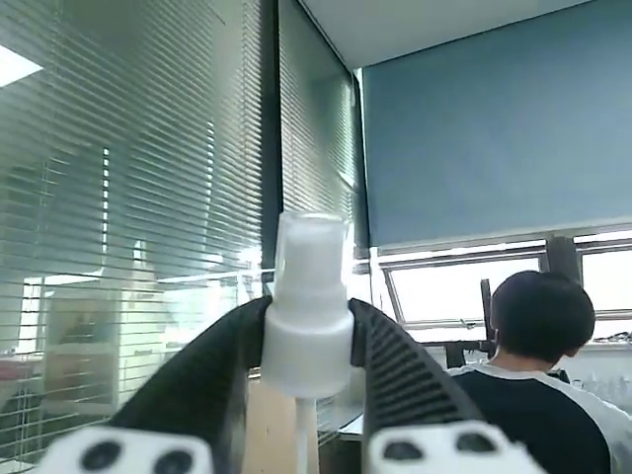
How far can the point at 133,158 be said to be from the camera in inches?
34.77

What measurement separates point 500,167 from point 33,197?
1577 mm

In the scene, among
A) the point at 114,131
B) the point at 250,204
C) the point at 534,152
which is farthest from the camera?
the point at 534,152

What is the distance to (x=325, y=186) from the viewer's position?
163.9cm

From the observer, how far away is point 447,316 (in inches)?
79.83

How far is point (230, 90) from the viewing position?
119.4 cm

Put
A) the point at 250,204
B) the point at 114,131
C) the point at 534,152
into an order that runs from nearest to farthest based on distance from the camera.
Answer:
1. the point at 114,131
2. the point at 250,204
3. the point at 534,152

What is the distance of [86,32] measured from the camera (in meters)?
0.818

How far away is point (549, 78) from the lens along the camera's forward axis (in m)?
1.678

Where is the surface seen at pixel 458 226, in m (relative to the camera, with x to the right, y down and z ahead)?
(0.549, -0.043, 1.830)

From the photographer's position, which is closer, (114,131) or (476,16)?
(114,131)

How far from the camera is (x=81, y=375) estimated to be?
746 mm

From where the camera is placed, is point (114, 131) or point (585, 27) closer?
point (114, 131)

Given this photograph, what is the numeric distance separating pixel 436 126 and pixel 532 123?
0.373 metres

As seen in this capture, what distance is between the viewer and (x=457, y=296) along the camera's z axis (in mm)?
2013

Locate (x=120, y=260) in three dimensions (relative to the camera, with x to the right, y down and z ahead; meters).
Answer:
(-0.381, 0.043, 0.835)

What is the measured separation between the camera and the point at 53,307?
71.4 cm

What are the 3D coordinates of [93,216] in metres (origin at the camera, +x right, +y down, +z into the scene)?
(-0.409, -0.036, 0.790)

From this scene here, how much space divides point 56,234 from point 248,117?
0.662 meters

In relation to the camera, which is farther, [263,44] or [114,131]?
[263,44]

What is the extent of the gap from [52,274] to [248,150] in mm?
641

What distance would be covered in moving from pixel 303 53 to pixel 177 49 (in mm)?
662

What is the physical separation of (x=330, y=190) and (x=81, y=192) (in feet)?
3.297
